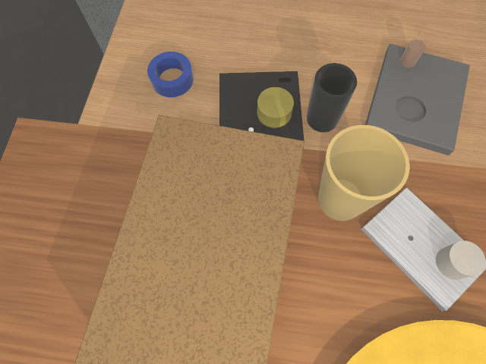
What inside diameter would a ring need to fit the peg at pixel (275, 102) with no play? 0.038 m
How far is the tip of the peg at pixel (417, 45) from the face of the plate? 0.025 m
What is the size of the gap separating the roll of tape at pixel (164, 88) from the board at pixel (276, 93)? 0.031 m
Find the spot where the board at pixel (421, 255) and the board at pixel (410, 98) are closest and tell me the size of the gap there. 0.056 m
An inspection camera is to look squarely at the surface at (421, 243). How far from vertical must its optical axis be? 0°
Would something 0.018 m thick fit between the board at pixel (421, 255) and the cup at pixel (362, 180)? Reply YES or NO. NO
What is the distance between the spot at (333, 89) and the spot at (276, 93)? 0.060 m
